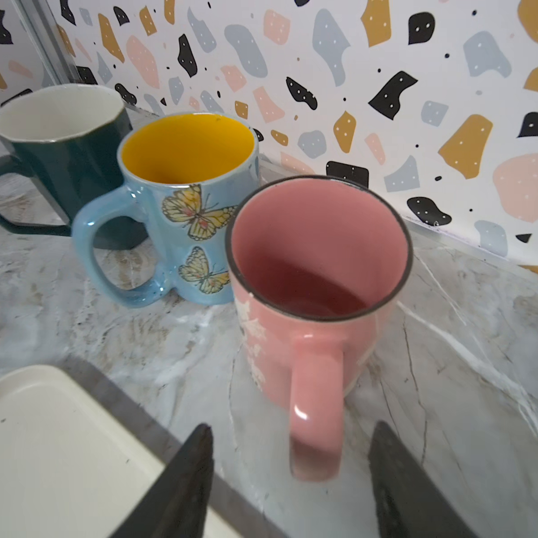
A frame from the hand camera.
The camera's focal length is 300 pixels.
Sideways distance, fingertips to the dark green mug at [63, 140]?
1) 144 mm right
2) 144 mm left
2
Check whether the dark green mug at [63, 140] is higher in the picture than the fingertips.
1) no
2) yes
2
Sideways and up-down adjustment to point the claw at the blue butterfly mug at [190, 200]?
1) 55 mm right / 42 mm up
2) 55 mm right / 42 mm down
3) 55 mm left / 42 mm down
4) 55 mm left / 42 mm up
4
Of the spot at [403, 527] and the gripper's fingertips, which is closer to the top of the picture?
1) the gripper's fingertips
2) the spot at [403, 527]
1
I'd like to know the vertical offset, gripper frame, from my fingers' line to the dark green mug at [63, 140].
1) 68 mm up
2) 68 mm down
1
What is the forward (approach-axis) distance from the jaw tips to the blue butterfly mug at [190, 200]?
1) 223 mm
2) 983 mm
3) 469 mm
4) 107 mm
4
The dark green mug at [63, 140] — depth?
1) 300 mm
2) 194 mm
2
